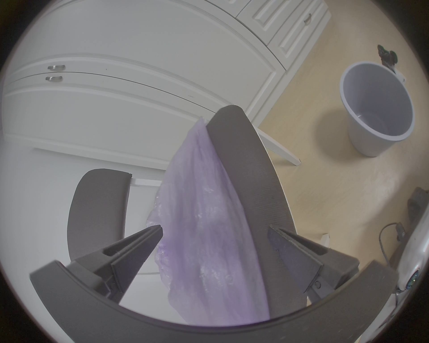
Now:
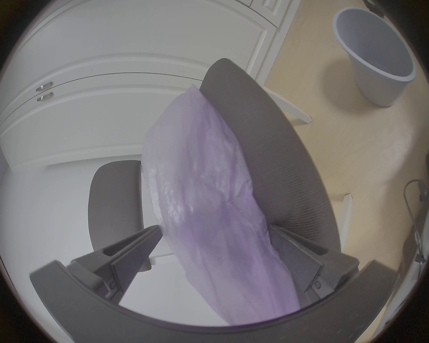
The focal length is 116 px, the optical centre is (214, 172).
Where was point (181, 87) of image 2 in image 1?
[186, 110]
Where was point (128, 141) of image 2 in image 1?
[122, 149]
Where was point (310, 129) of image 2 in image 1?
[297, 171]
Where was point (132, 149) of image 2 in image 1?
[124, 158]
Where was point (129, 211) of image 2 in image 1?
[112, 222]
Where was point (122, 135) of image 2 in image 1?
[118, 142]
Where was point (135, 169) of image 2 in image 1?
[125, 181]
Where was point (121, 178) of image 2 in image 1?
[109, 187]
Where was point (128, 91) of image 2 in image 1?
[135, 101]
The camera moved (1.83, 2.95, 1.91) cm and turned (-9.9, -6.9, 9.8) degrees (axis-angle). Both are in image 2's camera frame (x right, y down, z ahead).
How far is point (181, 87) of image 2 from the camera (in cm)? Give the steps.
In image 1: (186, 110)
Lens distortion: too large to triangulate
Estimated depth ~ 40.0 cm
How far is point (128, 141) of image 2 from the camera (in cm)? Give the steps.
In image 1: (122, 149)
Lens distortion: too large to triangulate
Estimated depth ~ 47.1 cm
